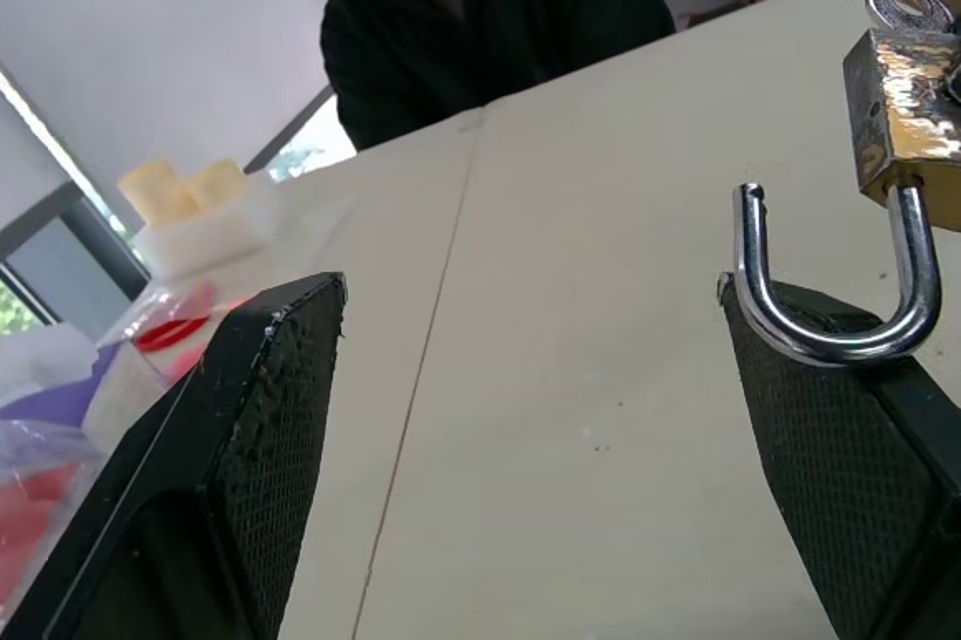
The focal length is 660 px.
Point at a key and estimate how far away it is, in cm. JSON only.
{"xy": [912, 5], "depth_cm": 9.6}
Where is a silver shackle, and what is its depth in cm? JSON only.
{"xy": [839, 347], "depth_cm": 6.8}
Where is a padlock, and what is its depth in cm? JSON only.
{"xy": [922, 155], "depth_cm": 7.2}
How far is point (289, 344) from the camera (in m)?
0.08
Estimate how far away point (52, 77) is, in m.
0.86
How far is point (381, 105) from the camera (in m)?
0.88
